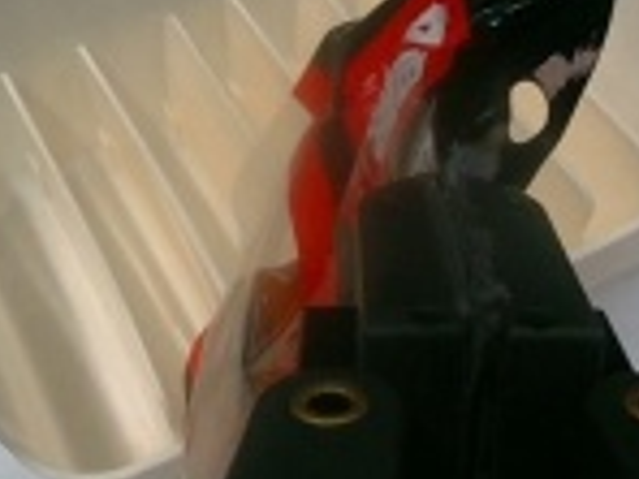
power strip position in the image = power strip not found
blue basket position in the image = not in this picture
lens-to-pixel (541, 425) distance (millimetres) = 81
